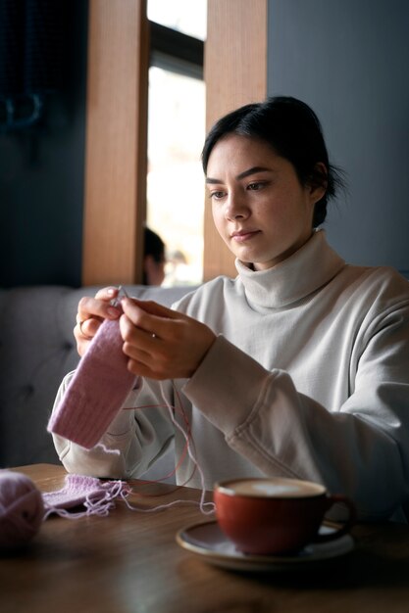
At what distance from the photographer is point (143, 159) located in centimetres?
204

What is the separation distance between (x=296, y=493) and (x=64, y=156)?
69.5 inches

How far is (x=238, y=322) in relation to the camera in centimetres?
132

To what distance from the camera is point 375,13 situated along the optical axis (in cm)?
155

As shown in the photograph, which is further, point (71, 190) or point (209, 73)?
point (71, 190)

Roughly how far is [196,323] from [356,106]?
0.87 meters

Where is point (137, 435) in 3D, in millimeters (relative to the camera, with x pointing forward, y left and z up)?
(1298, 114, -221)

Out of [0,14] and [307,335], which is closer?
[307,335]

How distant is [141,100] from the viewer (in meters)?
2.03

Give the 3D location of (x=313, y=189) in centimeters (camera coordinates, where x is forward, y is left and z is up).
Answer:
(134, -19, 21)

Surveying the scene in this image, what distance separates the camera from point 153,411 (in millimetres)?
1336

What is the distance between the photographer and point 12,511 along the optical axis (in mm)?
721

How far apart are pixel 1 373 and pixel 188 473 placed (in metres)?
0.88

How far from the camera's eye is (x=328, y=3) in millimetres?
1625

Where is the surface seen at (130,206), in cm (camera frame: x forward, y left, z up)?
(204, 20, 27)

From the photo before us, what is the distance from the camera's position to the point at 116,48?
2.08 metres

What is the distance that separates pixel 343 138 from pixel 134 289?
0.61 m

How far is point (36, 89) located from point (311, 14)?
0.86 m

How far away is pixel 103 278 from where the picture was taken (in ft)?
6.94

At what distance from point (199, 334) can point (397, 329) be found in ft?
1.22

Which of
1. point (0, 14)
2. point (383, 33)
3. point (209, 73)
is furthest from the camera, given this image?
point (0, 14)

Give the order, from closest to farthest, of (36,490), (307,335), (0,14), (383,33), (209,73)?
(36,490) < (307,335) < (383,33) < (209,73) < (0,14)

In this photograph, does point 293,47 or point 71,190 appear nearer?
point 293,47
